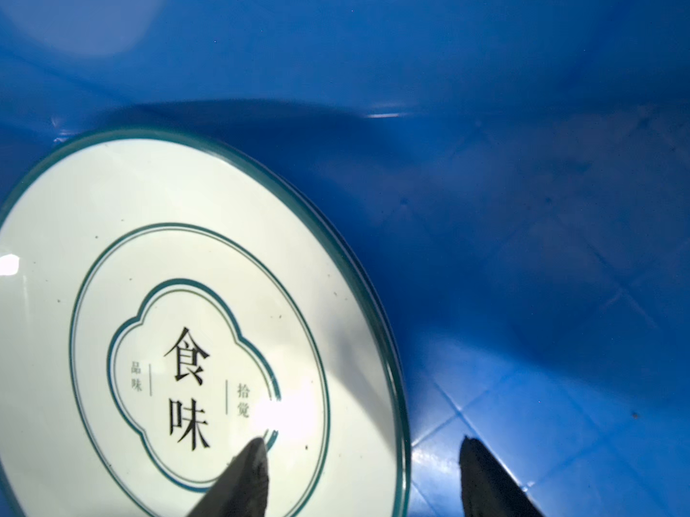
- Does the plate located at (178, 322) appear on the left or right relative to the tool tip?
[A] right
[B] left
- B
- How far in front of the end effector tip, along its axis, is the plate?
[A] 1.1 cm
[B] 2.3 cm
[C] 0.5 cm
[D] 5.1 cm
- D
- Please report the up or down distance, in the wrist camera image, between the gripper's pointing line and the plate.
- up: 0.9 cm
